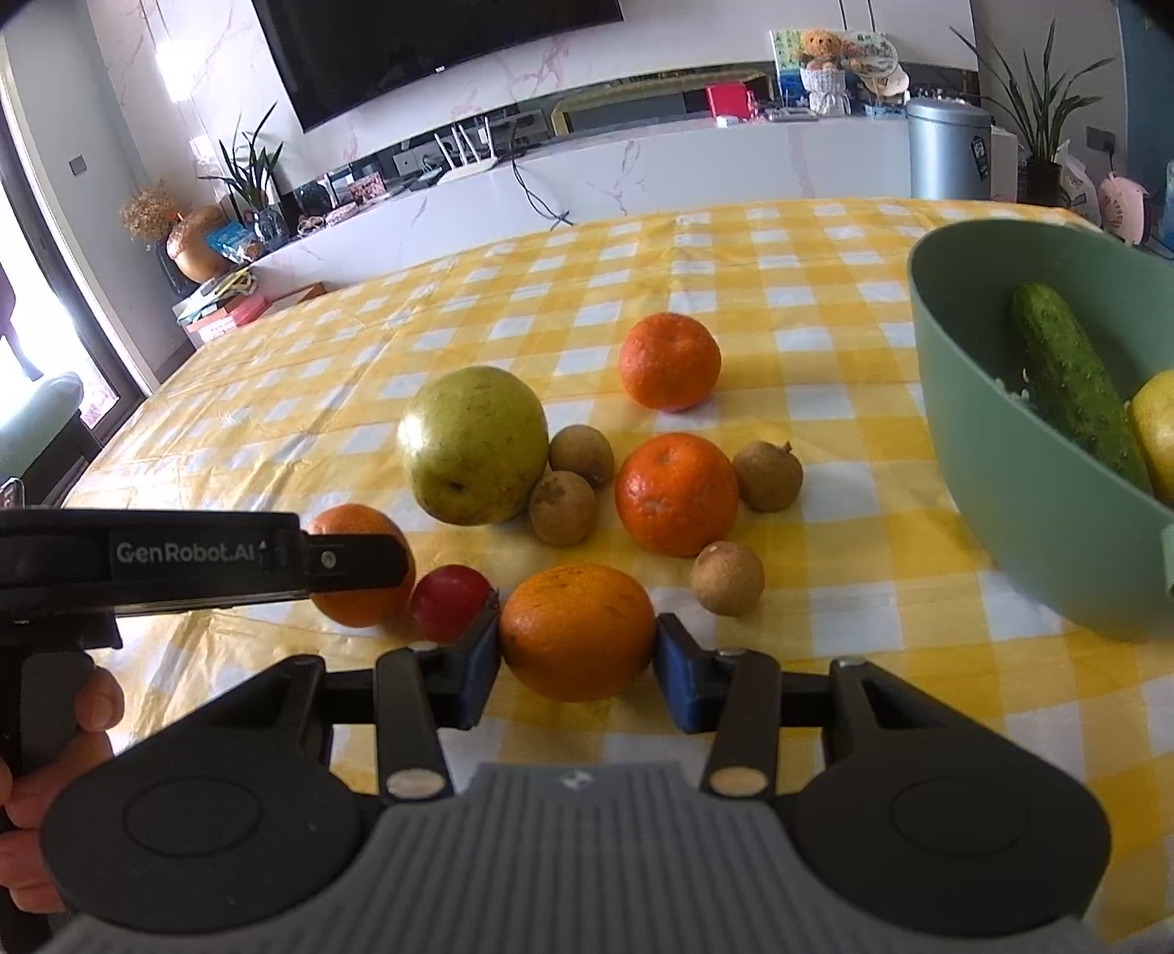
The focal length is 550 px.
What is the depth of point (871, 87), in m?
1.186
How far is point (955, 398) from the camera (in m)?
0.127
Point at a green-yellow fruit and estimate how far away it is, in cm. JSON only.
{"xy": [475, 442], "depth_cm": 20.0}
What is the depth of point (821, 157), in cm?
129.0
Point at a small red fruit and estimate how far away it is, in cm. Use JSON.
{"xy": [446, 601], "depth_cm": 18.5}
